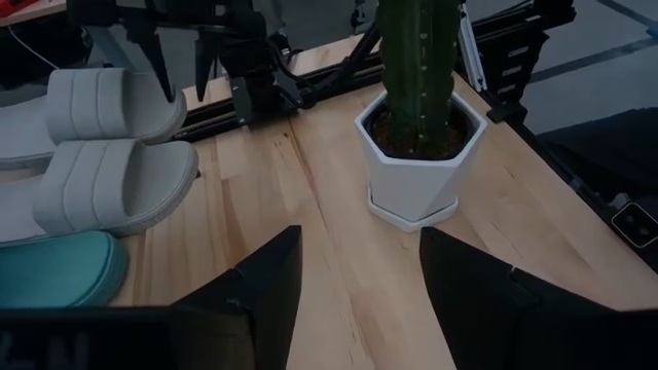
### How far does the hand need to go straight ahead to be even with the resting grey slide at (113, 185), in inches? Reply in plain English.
Ignoring sideways offset, the resting grey slide at (113, 185) is ahead of the fingertips along the gripper's pointing direction by 7.7 inches.

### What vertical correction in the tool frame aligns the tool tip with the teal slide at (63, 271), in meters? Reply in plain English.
In gripper coordinates, the vertical correction needed to align with the teal slide at (63, 271) is 0.110 meters down.

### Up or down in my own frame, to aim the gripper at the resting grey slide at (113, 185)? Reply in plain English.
In the tool frame, pointing straight at the resting grey slide at (113, 185) requires the gripper to move down.

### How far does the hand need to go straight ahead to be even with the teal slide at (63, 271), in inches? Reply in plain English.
Ignoring sideways offset, the teal slide at (63, 271) is ahead of the fingertips along the gripper's pointing direction by 5.7 inches.

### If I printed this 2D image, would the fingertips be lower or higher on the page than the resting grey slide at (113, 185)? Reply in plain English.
In the 2D image, the fingertips appear lower than the resting grey slide at (113, 185).

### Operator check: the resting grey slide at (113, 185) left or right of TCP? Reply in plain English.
In this image, the resting grey slide at (113, 185) sits on the gripper's left.

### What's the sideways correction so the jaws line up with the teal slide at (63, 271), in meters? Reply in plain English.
Compared with the fingertips, the teal slide at (63, 271) sits off to the side by 0.243 meters left.

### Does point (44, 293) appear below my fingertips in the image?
Yes.

